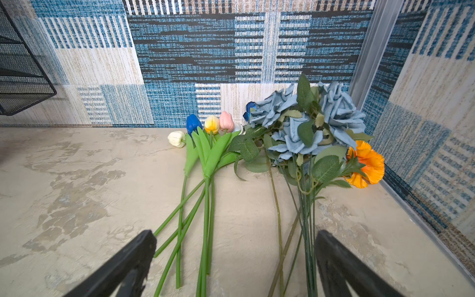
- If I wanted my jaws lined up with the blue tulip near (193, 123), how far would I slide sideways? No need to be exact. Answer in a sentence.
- It's 9 centimeters left.
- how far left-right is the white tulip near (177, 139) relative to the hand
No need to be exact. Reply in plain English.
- 13 centimeters left to line up with the white tulip near (177, 139).
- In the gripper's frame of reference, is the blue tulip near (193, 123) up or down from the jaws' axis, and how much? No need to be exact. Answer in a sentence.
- In the tool frame, the vertical correction needed to align with the blue tulip near (193, 123) is 3 centimeters down.
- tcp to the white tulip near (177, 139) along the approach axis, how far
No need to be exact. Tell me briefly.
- Something like 28 centimeters.
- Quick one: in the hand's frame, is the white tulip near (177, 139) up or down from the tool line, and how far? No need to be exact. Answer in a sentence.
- The up/down offset of the white tulip near (177, 139) from the tool axis, in the gripper frame, is 7 centimeters down.
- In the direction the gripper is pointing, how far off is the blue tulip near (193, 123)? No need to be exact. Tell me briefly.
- About 29 centimeters.
